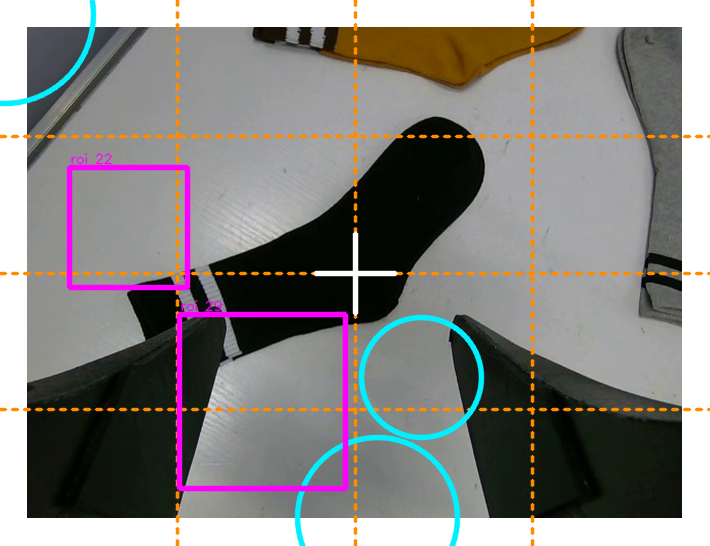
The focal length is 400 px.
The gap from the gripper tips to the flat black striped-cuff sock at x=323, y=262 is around 0.162m.
